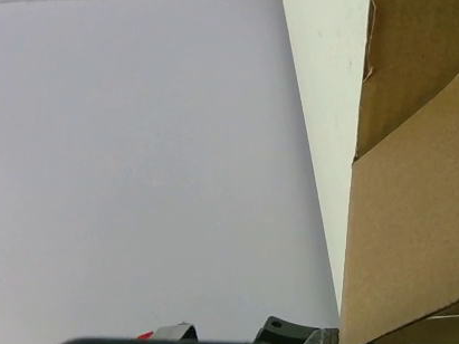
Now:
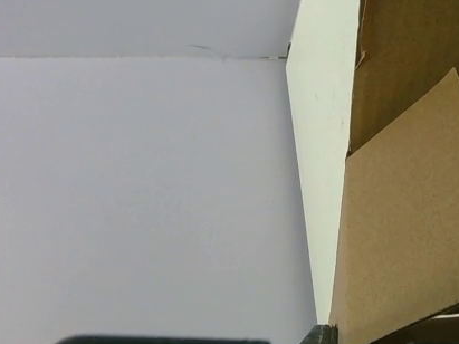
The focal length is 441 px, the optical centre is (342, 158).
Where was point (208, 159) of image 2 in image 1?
[207, 105]
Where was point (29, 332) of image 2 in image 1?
[43, 290]
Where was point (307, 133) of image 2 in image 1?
[311, 74]
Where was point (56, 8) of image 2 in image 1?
out of view
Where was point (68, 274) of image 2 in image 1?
[75, 231]
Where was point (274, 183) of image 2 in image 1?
[278, 128]
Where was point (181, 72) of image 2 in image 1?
[170, 11]
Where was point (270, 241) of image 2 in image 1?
[278, 188]
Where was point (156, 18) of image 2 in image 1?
out of view
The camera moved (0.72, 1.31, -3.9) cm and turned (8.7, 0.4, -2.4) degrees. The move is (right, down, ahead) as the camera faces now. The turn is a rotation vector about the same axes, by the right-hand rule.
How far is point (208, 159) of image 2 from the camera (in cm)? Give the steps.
Match in image 1: (207, 105)
Lens distortion: small
Corrected for the turn = (207, 105) rotated by (-8.7, -0.4, 2.4) degrees = (206, 167)
Parallax in y = 167 − 159 = 8 px, too small to triangulate
Depth ≈ 80.3 cm
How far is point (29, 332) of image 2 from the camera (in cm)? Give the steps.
Match in image 1: (43, 290)
Lens distortion: too large to triangulate
Depth ≈ 63.5 cm
